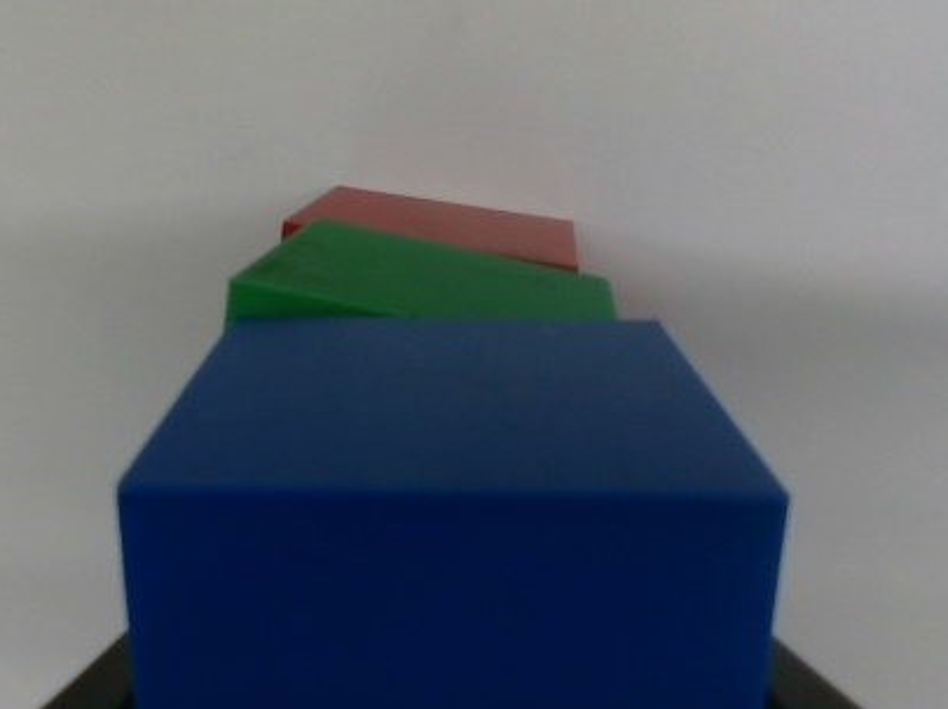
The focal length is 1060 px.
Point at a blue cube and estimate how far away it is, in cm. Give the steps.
Pixel: (455, 506)
Endpoints: (125, 570), (778, 570)
Size in the image = 778 - 125 = 653 px
Real size ~ 5.2 cm
Distance from the camera = focal length * real size / size in the image = 1060 * 5.2 / 653 = 8.4 cm
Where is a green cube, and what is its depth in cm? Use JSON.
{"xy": [345, 272], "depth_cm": 15.1}
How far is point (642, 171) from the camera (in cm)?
21.9
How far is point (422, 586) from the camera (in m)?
0.08
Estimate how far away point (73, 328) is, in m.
0.24
